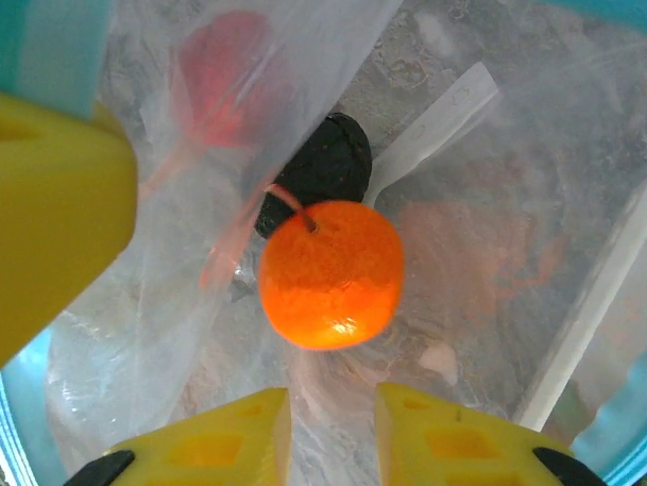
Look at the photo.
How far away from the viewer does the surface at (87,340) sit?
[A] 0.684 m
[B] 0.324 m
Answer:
B
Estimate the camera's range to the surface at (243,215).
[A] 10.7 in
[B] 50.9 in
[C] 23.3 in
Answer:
A
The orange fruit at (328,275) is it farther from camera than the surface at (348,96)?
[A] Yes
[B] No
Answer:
B
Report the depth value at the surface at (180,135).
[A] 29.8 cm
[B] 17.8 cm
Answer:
A
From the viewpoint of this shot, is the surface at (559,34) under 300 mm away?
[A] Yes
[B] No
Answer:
A
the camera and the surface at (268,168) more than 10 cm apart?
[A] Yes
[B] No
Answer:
A
